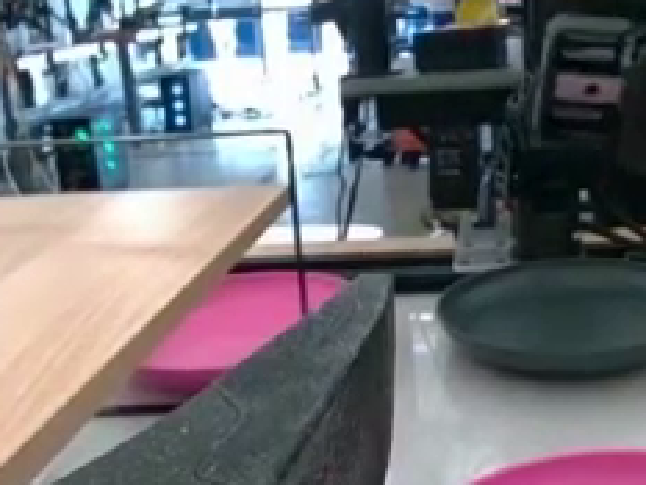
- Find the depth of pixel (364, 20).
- 46.8 in
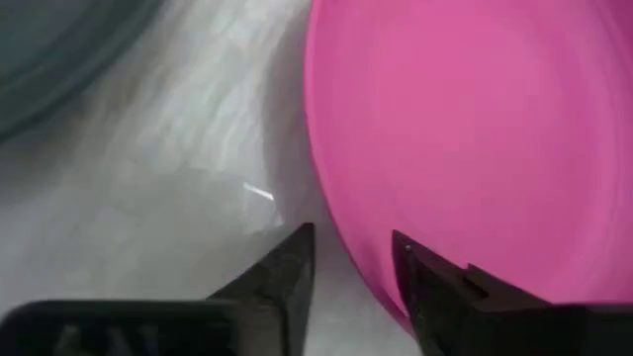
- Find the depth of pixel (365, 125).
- 4.4 in
